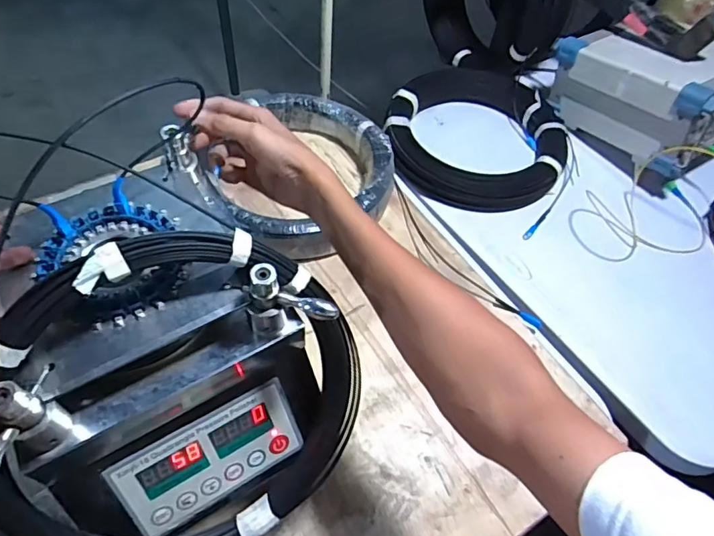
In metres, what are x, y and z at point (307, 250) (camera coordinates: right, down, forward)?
(-0.069, -0.025, 0.688)

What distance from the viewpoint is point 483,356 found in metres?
0.361

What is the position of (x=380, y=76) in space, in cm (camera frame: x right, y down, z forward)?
(9.8, -78.7, 203.6)

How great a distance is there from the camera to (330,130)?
33.97 inches

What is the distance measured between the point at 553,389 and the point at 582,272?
1.721 ft

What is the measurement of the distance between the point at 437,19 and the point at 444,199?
0.531 meters

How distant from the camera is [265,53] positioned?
6.300ft

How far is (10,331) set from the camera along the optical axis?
1.007 ft

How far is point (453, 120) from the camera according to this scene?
97.8 cm

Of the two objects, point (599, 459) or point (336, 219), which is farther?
point (336, 219)

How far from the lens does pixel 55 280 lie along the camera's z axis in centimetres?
31.5

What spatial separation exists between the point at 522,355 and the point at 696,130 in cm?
69.2

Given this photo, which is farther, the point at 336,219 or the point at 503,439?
the point at 336,219

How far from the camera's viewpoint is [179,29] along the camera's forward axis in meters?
2.335

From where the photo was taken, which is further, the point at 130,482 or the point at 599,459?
the point at 130,482

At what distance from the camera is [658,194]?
90.2 cm

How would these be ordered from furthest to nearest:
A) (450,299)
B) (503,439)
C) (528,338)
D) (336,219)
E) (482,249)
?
1. (482,249)
2. (528,338)
3. (336,219)
4. (450,299)
5. (503,439)

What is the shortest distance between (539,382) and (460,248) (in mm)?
451

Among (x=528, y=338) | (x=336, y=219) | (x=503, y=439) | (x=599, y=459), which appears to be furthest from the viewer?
(x=528, y=338)

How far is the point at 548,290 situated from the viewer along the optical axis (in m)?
0.765

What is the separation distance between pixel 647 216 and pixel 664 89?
208 mm

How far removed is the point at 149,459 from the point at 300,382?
0.137 meters

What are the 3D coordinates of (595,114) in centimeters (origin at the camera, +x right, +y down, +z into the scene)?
(44.3, -28.5, 92.3)
